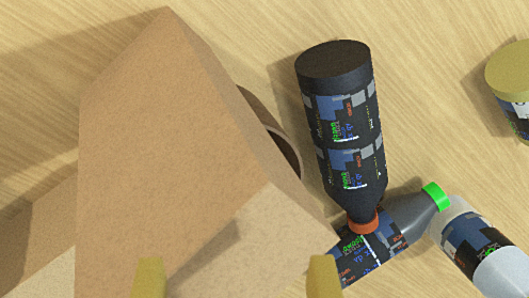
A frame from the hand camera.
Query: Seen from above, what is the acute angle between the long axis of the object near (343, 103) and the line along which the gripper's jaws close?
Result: 73°
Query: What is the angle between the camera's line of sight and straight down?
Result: 37°
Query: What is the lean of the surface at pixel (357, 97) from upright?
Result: 84°
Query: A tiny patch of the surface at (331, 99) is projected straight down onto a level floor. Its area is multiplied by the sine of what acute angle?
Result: 57°
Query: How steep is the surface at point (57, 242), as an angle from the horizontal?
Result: 90°
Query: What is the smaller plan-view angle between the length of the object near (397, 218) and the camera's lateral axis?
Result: 28°
